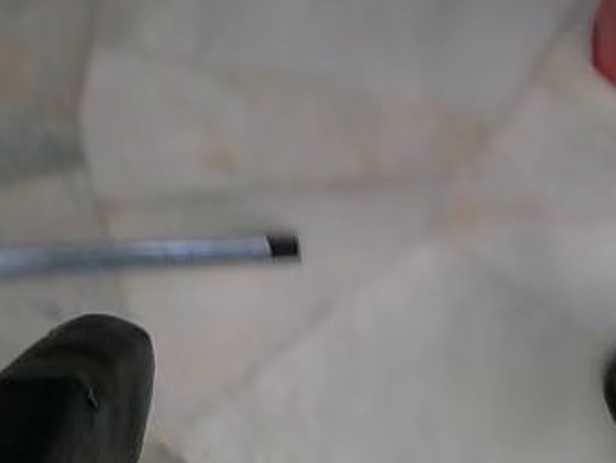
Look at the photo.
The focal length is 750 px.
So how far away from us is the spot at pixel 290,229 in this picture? The spot at pixel 290,229 sits about 66.5 centimeters away.
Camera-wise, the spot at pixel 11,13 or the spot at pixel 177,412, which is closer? It's the spot at pixel 177,412.
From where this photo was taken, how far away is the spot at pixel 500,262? I'd say 61.8 centimeters.
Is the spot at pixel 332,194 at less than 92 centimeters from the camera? Yes.
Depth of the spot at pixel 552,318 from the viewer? Its depth is about 60.5 centimeters.
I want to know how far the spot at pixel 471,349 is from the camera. The camera is 62.1 centimeters from the spot at pixel 471,349.
